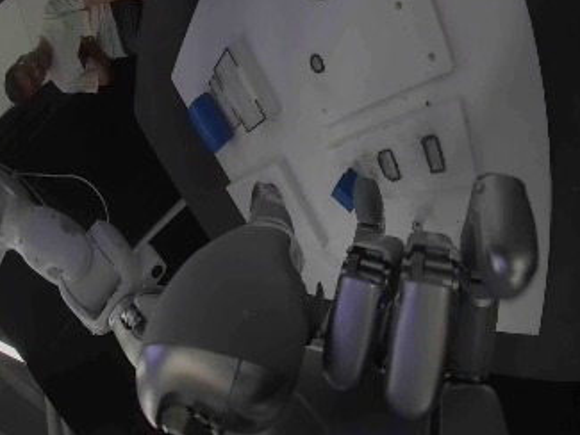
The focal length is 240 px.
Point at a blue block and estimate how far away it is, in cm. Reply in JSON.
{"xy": [343, 191], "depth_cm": 18.6}
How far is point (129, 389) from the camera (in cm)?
81.0
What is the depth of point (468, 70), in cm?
11.4
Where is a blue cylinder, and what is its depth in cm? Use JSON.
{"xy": [206, 114], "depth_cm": 25.9}
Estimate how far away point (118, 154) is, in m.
1.098
